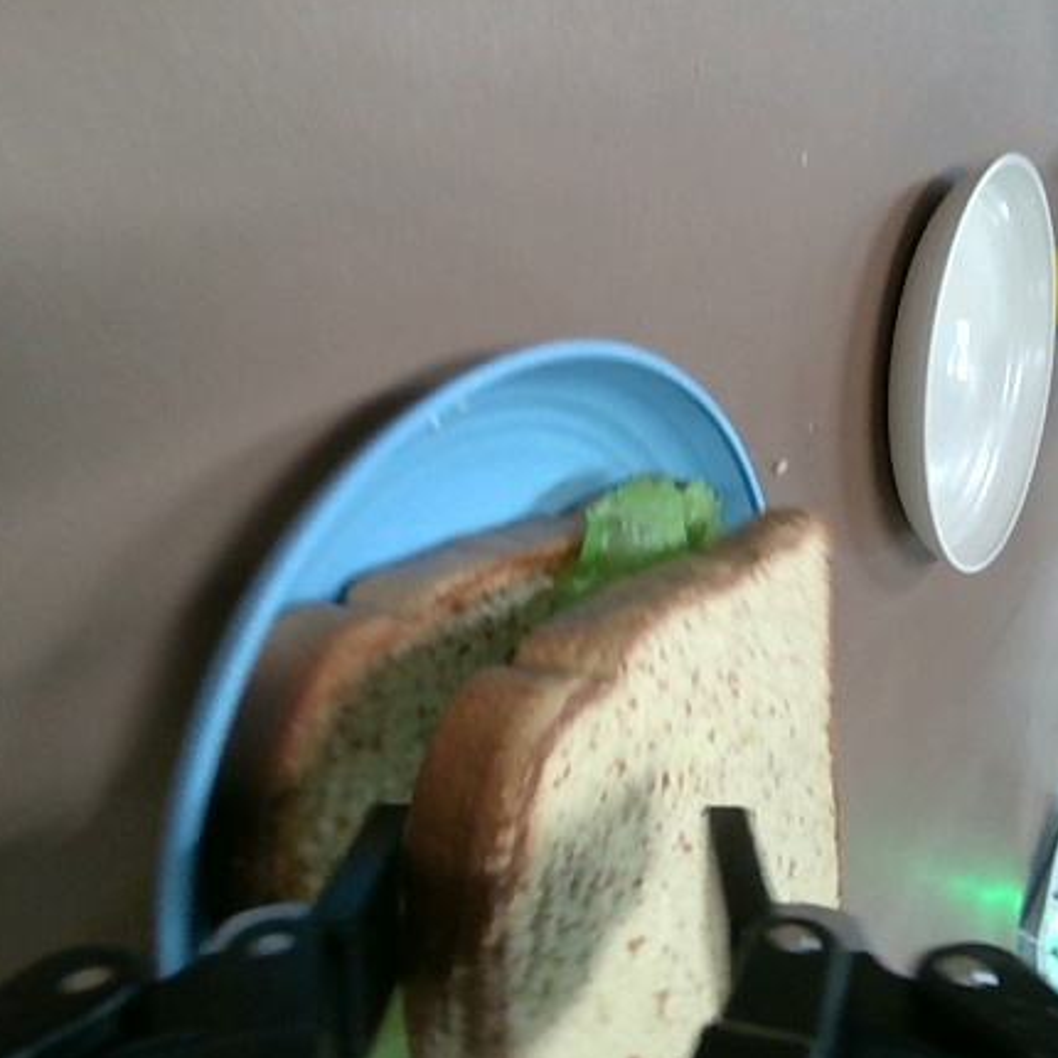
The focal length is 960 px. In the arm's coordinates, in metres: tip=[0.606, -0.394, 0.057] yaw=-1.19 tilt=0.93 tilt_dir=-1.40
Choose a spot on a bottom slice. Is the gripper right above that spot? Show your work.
Bottom slice: pixel (333, 707)
Spot straight below the gripper: (561, 853)
Gap right in the image ~ -0.015 m
Gap up in the image ~ 0.023 m
Image right, in the arm's axes = (cos(yaw), sin(yaw)) = (cos(-1.19), sin(-1.19)) = (0.372, -0.928)
Image up, in the arm's axes = (-sin(yaw), cos(yaw)) = (0.928, 0.372)
Move = gap right * image right + gap up * image up = -0.015 * (0.372, -0.928) + 0.023 * (0.928, 0.372) = (0.016, 0.022) m
New position = tip + move = (0.606, -0.394) + (0.016, 0.022) = (0.622, -0.372) m
Distance to move = sqrt(0.016**2 + 0.022**2) = 0.027 m
Lined up (within 0.02 m)? 0.027 >= 0.02, so no
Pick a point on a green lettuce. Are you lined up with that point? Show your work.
Green lettuce: pixel (650, 520)
Spot straight below the gripper: (561, 853)
Gap right in the image ~ 0.082 m
Gap up in the image ~ 0.034 m
Image right, in the arm's axes = (cos(yaw), sin(yaw)) = (cos(-1.19), sin(-1.19)) = (0.372, -0.928)
Image up, in the arm's axes = (-sin(yaw), cos(yaw)) = (0.928, 0.372)
Move = gap right * image right + gap up * image up = 0.082 * (0.372, -0.928) + 0.034 * (0.928, 0.372) = (0.062, -0.063) m
New position = tip + move = (0.606, -0.394) + (0.062, -0.063) = (0.668, -0.457) m
Distance to move = sqrt(0.062**2 + (-0.063)**2) = 0.088 m
Lined up (within 0.02 m)? 0.088 >= 0.02, so no
